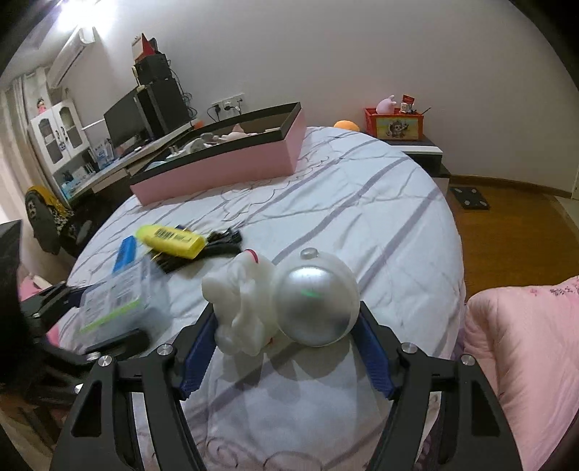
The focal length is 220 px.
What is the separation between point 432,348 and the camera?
91 millimetres

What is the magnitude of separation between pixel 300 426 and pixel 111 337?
5.18 inches

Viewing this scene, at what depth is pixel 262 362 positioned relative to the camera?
0.10 m

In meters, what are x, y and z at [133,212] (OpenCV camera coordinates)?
(-0.263, -0.061, 0.320)

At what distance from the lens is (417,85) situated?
898 millimetres

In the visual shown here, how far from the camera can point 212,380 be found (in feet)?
0.34

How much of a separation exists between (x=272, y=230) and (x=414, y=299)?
0.398 feet

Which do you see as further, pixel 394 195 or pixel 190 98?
pixel 190 98

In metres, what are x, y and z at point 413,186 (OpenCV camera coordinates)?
(0.126, -0.060, 0.185)

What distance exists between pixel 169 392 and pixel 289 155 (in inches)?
9.89

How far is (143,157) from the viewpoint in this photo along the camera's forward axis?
98.5 centimetres

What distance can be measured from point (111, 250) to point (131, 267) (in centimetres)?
15.7

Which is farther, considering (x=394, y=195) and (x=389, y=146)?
(x=389, y=146)

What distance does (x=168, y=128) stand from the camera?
1071 mm

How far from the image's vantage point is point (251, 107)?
1218mm

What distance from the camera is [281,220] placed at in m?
0.19

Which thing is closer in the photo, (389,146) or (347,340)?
(347,340)
